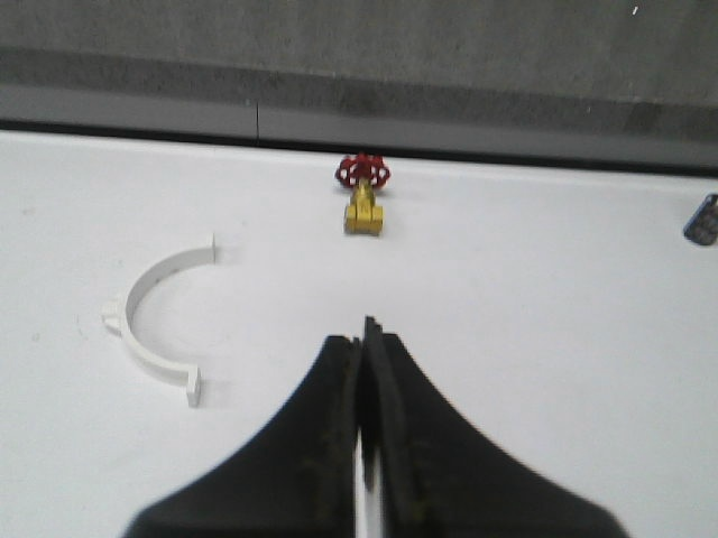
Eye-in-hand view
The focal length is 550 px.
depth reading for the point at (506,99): 53.6 centimetres
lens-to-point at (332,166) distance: 56.9 centimetres
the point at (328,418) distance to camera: 8.5 centimetres
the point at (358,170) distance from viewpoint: 52.0 centimetres
